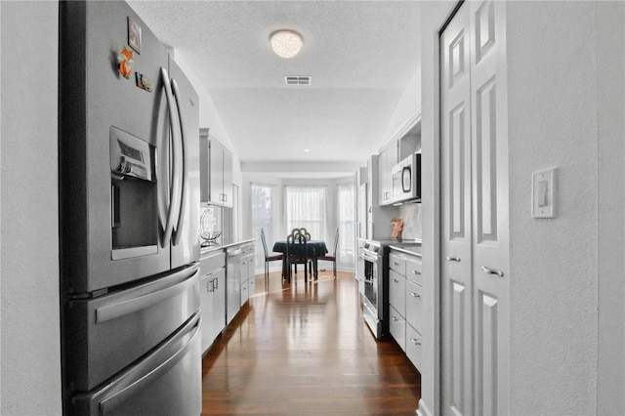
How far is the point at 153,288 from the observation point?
1.19m

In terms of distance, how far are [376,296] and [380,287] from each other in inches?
4.9

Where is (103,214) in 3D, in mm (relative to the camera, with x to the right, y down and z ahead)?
(-587, 18, 969)

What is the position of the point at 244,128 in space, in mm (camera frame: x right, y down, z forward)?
(-1090, -1279, 5551)

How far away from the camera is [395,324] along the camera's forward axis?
2936 mm

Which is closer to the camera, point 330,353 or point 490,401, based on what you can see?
point 490,401

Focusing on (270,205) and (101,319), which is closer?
(101,319)

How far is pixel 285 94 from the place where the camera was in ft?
15.4

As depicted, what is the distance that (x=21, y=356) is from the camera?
0.74m

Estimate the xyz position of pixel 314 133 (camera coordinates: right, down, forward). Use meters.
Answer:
(0.04, -1.24, 5.71)

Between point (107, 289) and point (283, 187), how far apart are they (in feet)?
24.1

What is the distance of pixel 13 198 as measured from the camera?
2.36 ft

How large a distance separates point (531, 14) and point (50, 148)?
1312 mm

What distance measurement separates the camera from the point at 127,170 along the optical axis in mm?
1074

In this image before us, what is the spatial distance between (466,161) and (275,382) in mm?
1853

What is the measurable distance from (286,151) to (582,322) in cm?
598

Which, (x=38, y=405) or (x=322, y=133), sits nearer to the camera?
(x=38, y=405)

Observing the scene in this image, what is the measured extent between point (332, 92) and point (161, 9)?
2358mm

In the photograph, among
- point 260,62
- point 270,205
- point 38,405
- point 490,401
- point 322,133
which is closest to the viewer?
point 38,405

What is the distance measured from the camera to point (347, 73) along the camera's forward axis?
3994mm

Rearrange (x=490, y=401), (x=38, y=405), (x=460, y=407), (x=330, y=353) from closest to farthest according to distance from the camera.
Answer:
(x=38, y=405), (x=490, y=401), (x=460, y=407), (x=330, y=353)

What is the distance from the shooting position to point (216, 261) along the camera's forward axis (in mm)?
3082

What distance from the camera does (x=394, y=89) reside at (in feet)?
14.7
